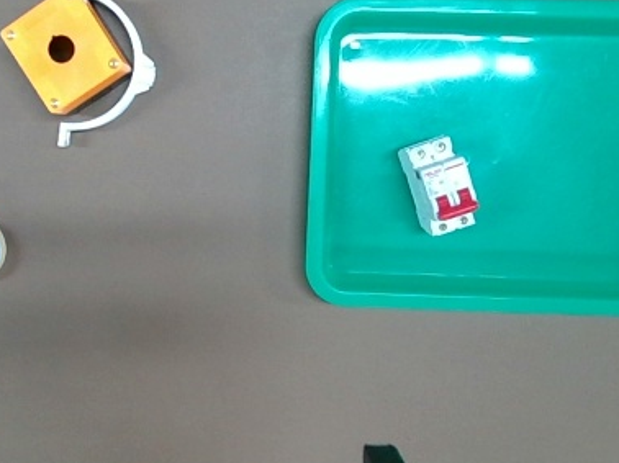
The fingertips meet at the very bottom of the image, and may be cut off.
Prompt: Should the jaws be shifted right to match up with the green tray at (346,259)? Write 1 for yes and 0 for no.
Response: 1

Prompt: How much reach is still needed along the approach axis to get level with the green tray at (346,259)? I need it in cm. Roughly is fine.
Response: Looks like 41 cm.

